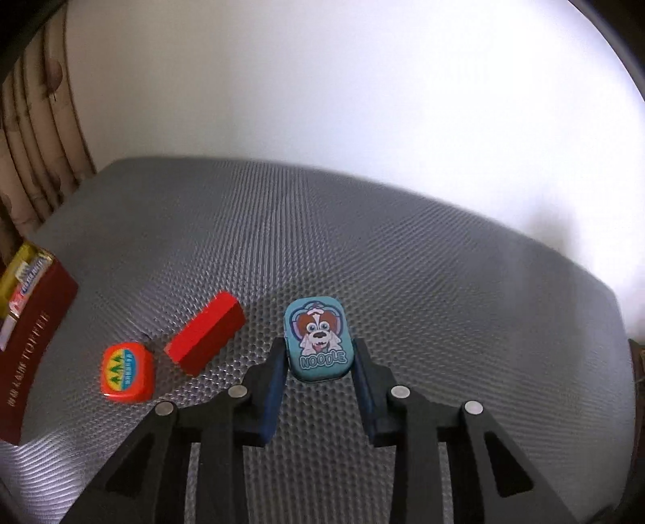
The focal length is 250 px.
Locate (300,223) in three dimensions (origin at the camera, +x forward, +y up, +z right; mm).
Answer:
(250, 54, -22)

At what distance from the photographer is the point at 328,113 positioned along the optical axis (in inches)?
11.01

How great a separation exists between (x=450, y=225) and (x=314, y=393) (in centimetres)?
23.4

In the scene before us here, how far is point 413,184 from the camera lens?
317 millimetres

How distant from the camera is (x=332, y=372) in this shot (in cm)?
9.9

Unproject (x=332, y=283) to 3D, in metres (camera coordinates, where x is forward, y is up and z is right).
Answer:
(0.203, -0.007, 0.008)

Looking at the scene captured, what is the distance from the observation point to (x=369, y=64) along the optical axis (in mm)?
214

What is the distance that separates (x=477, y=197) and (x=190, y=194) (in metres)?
0.398

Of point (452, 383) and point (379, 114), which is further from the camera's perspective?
point (379, 114)

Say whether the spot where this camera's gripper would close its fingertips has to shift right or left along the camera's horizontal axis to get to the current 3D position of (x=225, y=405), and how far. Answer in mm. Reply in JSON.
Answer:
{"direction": "left", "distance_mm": 31}

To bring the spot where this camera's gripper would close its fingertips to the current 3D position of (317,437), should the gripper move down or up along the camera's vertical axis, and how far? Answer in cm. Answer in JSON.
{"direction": "down", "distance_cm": 6.2}

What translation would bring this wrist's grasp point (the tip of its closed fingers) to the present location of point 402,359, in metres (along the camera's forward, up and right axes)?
(0.033, -0.022, 0.055)

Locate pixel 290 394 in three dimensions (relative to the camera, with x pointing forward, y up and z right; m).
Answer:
(0.146, -0.076, -0.020)

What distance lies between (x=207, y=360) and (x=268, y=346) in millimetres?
45

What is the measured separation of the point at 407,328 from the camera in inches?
7.03

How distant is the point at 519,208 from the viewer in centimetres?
26.9

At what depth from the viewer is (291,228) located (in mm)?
245

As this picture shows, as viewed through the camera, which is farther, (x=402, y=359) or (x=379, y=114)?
(x=379, y=114)

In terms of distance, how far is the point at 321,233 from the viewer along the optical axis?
240 mm

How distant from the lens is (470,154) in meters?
0.253

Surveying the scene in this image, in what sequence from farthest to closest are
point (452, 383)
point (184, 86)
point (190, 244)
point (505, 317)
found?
point (184, 86) → point (190, 244) → point (505, 317) → point (452, 383)

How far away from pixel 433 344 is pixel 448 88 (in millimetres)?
282

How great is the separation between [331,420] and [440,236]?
0.210 meters

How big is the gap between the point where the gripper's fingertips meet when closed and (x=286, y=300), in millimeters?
71

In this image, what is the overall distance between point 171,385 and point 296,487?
0.110m

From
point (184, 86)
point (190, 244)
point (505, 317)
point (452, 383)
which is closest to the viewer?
point (452, 383)

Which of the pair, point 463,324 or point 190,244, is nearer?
point 463,324
